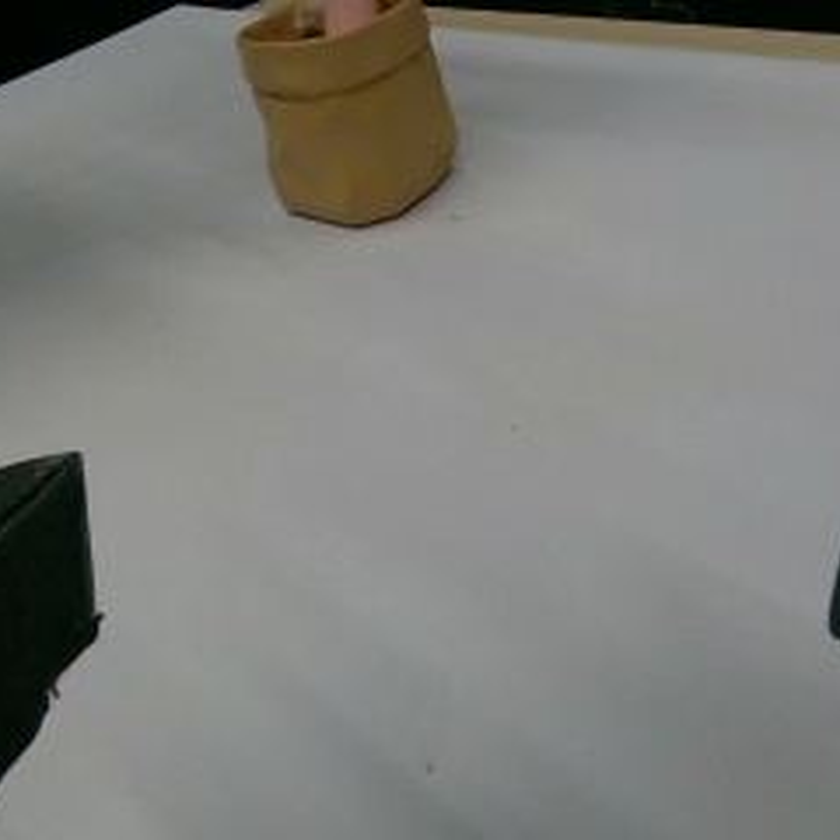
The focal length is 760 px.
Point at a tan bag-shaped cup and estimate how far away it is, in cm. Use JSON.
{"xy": [351, 96], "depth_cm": 28.3}
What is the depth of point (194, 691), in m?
0.18
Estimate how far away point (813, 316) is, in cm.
23.3
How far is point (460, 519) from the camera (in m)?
0.20
